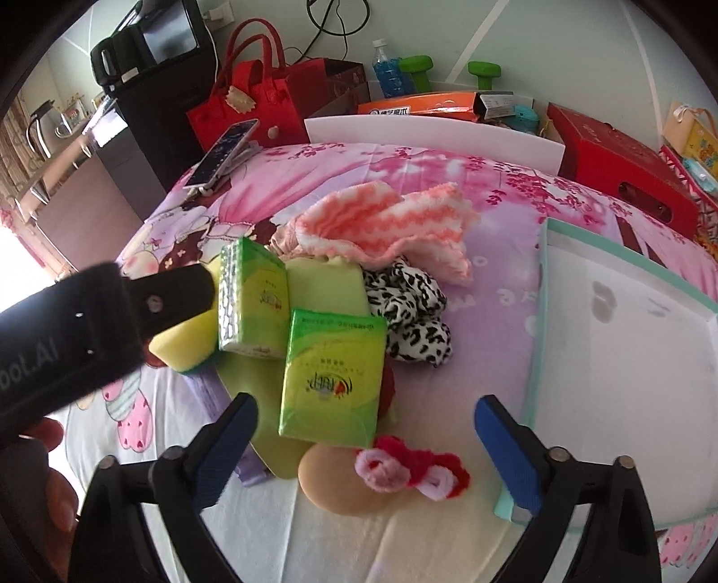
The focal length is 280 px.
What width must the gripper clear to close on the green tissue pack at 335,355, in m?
About 0.045 m, judging by the image.

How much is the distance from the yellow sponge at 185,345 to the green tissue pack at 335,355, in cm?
Best guess: 8.9 cm.

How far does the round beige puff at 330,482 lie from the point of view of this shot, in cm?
The depth is 12.7 cm.

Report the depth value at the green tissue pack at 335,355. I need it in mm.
Close to 125 mm.

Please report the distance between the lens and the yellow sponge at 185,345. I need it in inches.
Depth: 5.2 in.

